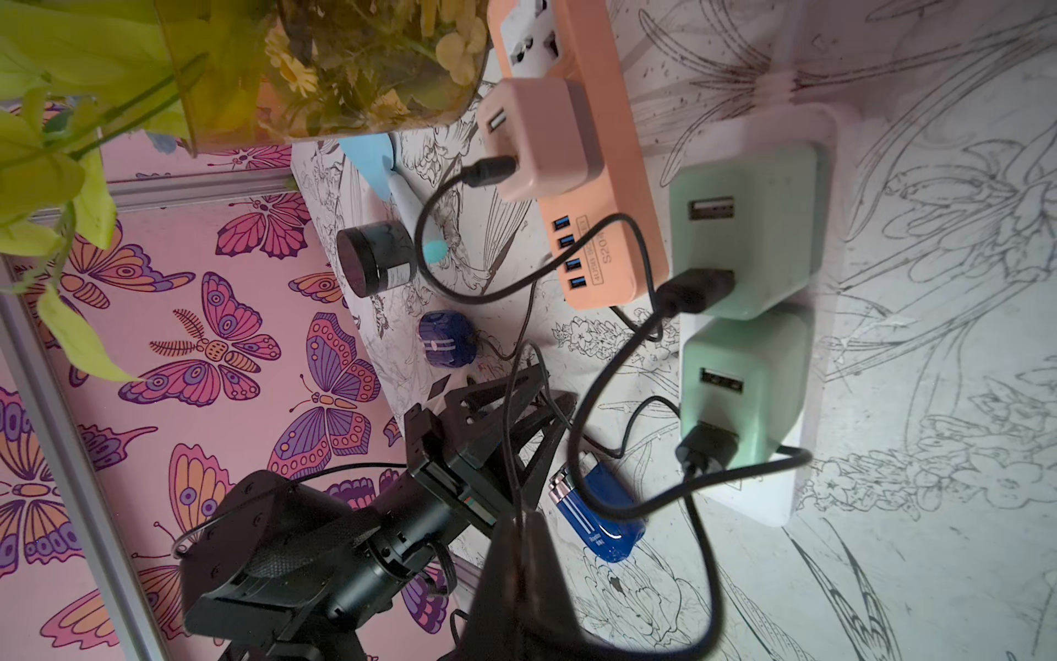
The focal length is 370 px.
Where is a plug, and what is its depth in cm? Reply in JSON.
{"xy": [534, 113], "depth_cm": 14.4}
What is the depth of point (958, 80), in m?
0.111
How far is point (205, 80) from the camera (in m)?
0.164
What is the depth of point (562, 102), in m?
0.154
